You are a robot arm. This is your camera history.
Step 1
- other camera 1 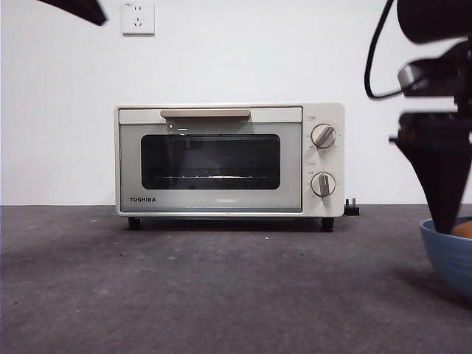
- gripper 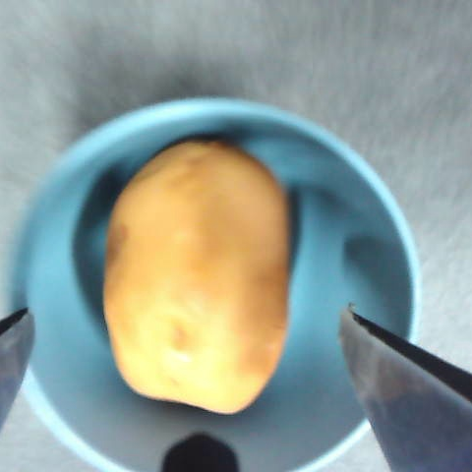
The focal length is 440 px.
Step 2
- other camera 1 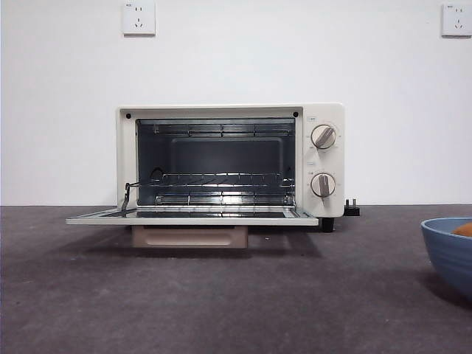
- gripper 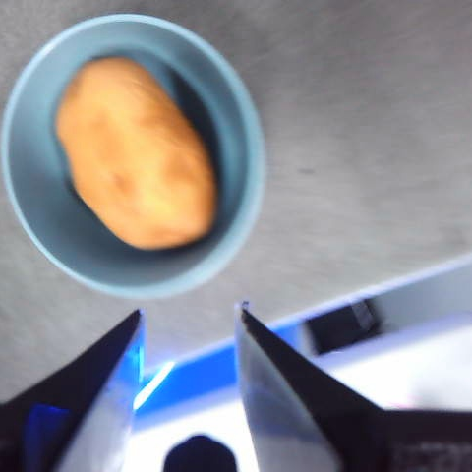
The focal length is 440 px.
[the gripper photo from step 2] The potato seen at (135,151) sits 3.9 inches from the gripper's fingertips.
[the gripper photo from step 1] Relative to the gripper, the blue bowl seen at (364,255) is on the right.
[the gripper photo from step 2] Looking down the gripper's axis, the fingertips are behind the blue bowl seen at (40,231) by 3.9 inches.
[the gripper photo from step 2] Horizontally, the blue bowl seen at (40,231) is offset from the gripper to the left.
